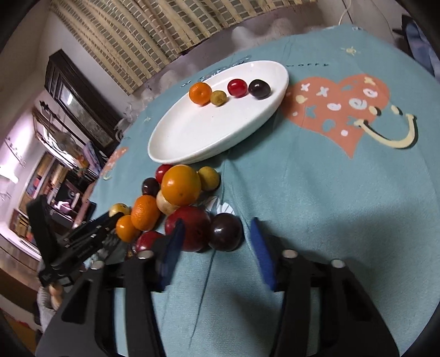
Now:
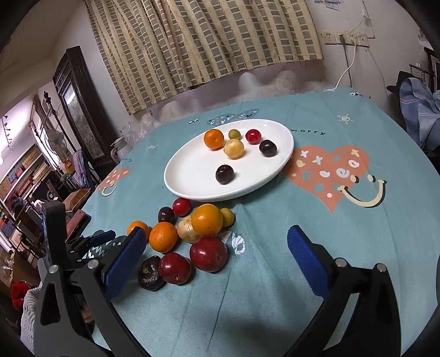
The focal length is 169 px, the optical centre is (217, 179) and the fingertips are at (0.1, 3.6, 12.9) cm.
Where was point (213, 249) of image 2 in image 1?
[190, 221]
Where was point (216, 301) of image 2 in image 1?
[197, 289]
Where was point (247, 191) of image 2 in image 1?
[232, 142]
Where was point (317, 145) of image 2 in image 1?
[320, 76]
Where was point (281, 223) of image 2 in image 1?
[279, 181]
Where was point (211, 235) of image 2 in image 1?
[188, 204]
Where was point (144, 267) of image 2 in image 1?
[129, 250]
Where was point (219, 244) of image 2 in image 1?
[198, 214]
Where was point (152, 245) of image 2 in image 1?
[133, 224]
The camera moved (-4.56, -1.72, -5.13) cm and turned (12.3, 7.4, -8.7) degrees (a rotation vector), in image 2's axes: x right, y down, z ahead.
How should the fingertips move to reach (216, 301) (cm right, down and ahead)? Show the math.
In image 1: (197, 289)
Lens distortion: too large to triangulate
Depth by eye ≈ 14.7 cm
Right of the camera ≈ -0.2 cm
Down from the camera ≈ 13.0 cm
From the fingertips = (right, down, depth) - fingertips = (-0.2, 13.0, 14.7) - (0.1, 3.6, 12.9) = (-0.3, 9.4, 1.8) cm
Would closing now pinch that exact spot? no
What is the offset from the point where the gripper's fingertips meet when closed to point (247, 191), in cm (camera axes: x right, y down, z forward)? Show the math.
In image 1: (232, 142)
Lens distortion: small
With the camera's turn undone = (232, 142) rotated by (-12.3, -7.4, 8.7) degrees = (213, 180)
Shift in x = 213 - 247 = -34 px
Pixels from centre = 213 - 217 = -4 px
Depth = (focal length * move right - pixels from centre * move ahead) / shift = (169 * (-4.56) - (-4) * (-5.13)) / (-34) = (-770.64 - 20.52) / (-34) = -791.16 / (-34) = 23.3 cm
Right of the camera = (x - centre x) * depth / focal length = (247 - 217) * 23.3 / 169 = 4.1 cm
Down from the camera = (y - centre y) * depth / focal length = (191 - 179) * 23.3 / 169 = 1.7 cm
From the fingertips = (right, down, depth) - fingertips = (4.1, 1.7, 23.3) - (0.1, 3.6, 12.9) = (4.0, -1.9, 10.4) cm
Would closing now pinch that exact spot? no
